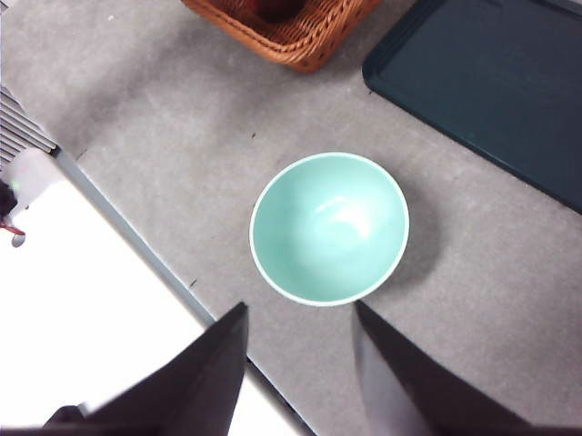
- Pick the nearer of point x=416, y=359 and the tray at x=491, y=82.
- Point x=416, y=359.
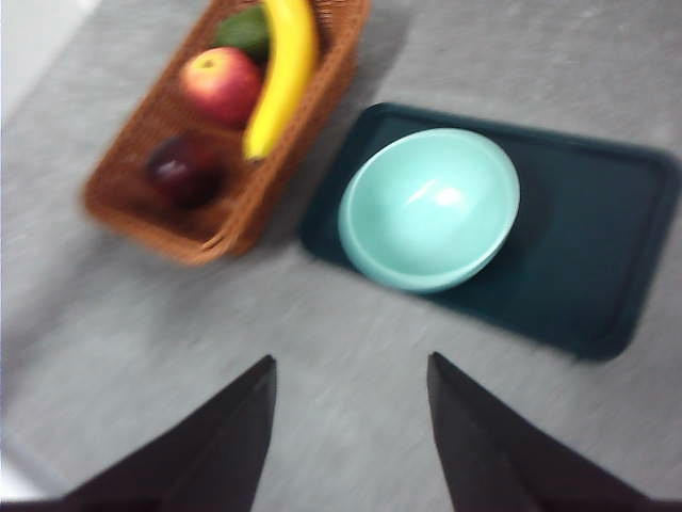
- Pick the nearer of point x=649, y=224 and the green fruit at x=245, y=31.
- Point x=649, y=224.
